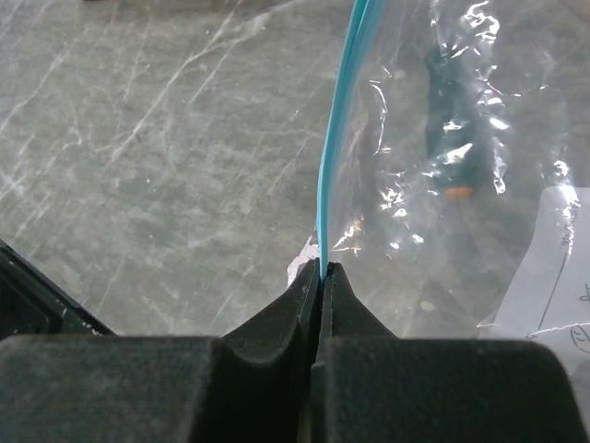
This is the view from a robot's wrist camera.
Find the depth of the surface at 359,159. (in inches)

~9.8 inches

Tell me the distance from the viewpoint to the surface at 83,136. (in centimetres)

~37.3 centimetres

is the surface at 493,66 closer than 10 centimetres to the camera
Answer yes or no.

No

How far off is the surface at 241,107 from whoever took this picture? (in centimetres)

~29.8 centimetres

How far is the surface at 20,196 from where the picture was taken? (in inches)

~15.9 inches

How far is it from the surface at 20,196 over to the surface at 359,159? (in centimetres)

~33.5 centimetres

